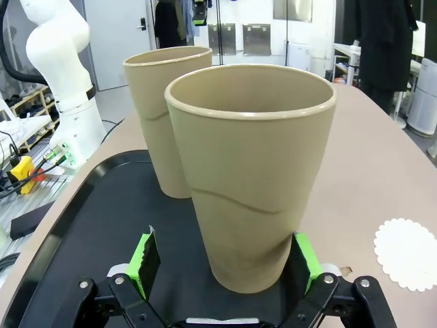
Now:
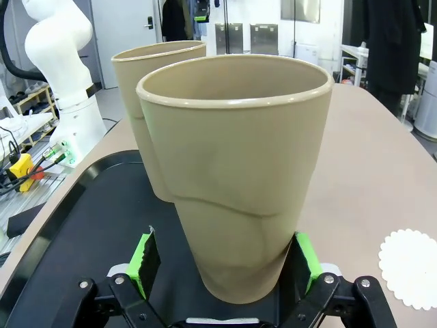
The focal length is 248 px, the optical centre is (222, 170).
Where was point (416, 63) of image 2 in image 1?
[409, 61]
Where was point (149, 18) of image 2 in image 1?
[142, 19]
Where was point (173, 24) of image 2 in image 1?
[166, 25]
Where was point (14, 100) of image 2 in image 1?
[9, 103]
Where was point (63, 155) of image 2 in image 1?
[63, 157]
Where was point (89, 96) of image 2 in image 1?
[89, 98]
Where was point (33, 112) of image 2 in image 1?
[30, 115]
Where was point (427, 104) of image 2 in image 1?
[419, 101]
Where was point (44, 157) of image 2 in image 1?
[44, 159]
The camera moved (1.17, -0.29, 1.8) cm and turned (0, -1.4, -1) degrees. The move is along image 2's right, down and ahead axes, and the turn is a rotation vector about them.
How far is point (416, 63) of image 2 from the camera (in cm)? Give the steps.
In image 1: (409, 61)
Lens distortion: too large to triangulate
Depth by eye ≈ 127.8 cm
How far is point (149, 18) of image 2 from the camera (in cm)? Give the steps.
In image 1: (142, 19)
Lens distortion: too large to triangulate
Depth by eye ≈ 313.3 cm
